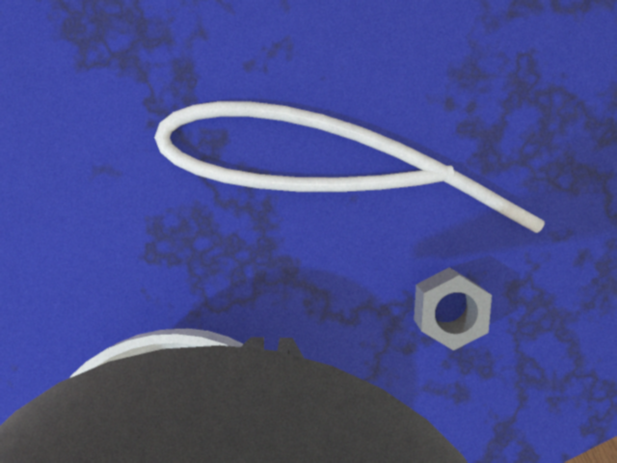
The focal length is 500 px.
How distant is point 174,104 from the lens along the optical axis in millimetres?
192

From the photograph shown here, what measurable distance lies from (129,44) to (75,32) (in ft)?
0.07

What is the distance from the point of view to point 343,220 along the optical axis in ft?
0.65

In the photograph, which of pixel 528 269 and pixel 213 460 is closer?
pixel 213 460

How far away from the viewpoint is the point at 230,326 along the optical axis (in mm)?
206

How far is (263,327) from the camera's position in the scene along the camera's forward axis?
0.21 metres

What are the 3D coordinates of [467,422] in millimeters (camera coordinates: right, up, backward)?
(67, -81, -213)

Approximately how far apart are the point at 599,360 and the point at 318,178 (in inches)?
5.47

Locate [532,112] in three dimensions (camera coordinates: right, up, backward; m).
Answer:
(0.086, 0.046, -0.193)

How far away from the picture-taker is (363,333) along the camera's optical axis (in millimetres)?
207

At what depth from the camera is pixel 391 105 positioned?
19.3cm

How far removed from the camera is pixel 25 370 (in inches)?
8.19

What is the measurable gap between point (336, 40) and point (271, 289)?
0.326 ft

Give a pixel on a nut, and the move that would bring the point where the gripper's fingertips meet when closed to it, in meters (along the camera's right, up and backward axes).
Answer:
(462,325), offset (0.072, -0.003, -0.046)

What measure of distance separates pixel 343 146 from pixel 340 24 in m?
0.04

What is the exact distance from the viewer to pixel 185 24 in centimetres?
18.8

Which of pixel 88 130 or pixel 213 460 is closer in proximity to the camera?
pixel 213 460
